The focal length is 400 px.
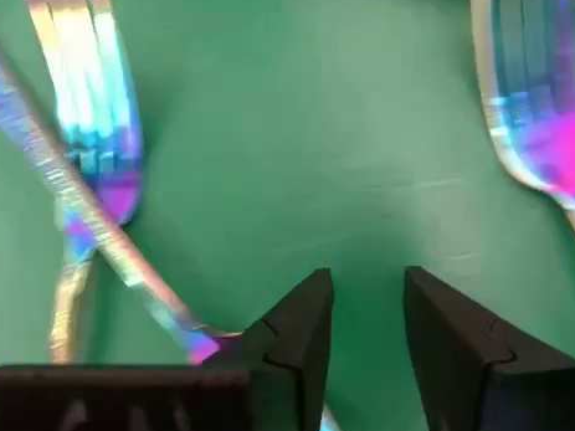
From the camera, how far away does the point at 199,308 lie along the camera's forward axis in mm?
120

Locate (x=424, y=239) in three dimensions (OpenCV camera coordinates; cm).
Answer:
(3.8, 0.6, 10.8)

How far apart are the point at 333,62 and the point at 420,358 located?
0.279 ft

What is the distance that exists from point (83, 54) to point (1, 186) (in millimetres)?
51

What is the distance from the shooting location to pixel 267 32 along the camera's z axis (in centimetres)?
12.3

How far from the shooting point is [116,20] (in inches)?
5.18

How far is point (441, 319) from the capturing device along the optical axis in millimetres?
76

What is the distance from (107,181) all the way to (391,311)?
89 millimetres

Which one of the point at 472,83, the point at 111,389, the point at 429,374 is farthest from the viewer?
the point at 472,83

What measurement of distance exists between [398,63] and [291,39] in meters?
0.03

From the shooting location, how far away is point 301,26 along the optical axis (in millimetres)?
121

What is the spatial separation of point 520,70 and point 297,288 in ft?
0.28

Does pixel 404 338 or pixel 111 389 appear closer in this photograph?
pixel 111 389

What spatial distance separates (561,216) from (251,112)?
9.2 cm

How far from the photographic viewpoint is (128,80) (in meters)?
0.12

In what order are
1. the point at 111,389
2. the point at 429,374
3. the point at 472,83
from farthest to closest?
the point at 472,83 → the point at 429,374 → the point at 111,389

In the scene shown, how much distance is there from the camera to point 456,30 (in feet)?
0.37

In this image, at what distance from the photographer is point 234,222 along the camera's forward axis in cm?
12.0

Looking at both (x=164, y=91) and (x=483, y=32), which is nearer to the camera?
(x=483, y=32)

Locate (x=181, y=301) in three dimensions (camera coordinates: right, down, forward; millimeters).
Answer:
(-30, 25, 119)

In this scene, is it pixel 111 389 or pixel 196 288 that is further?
pixel 196 288

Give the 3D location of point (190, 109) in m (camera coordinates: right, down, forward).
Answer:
(-0.029, -0.032, 0.126)

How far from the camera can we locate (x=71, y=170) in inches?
4.71
